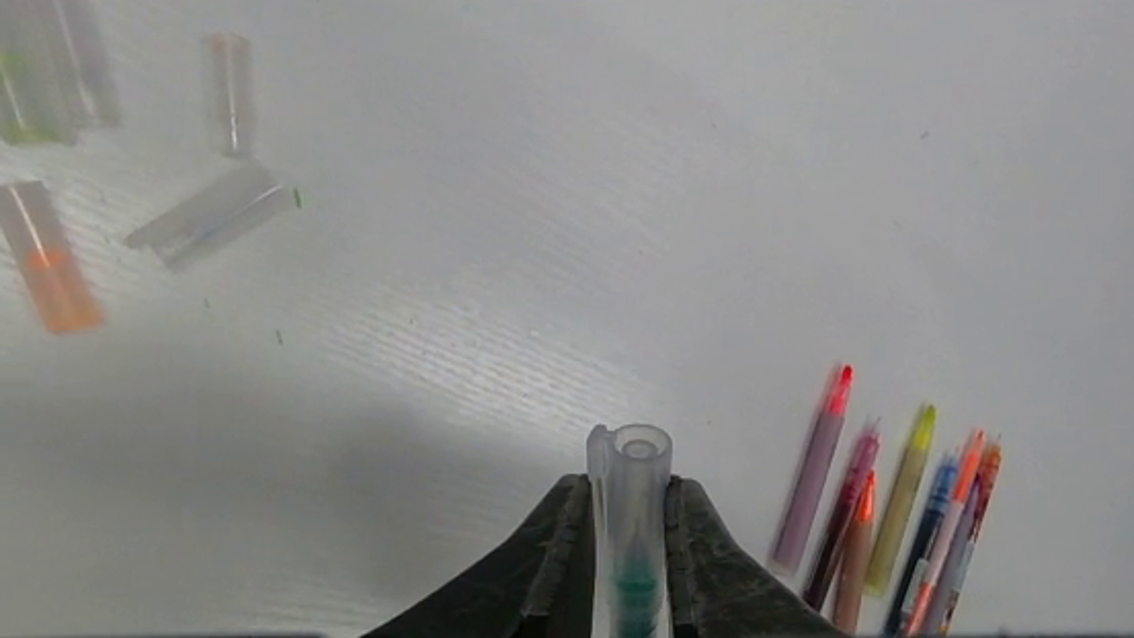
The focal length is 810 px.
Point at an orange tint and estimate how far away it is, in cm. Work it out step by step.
Pixel: (46, 259)
Endpoints: (11, 183), (77, 331)
Size in pixels = √((77 - 11)² + (331 - 183)²) = 162 px
Actual size ≈ 4.1 cm
Distance from the camera = focal length × actual size / size in pixels = 810 × 4.1 / 162 = 20.5 cm
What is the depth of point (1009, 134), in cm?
44.7
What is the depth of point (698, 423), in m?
0.345
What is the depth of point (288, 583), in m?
0.257
